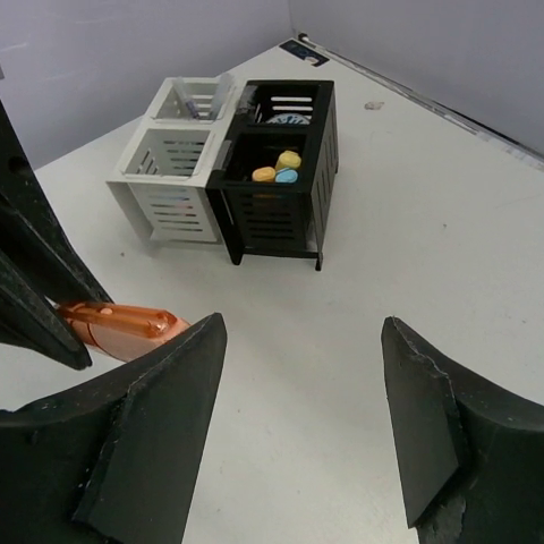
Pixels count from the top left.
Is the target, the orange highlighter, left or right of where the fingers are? left
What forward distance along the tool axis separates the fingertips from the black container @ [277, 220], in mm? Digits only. 268
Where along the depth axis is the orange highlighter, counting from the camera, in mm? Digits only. 149
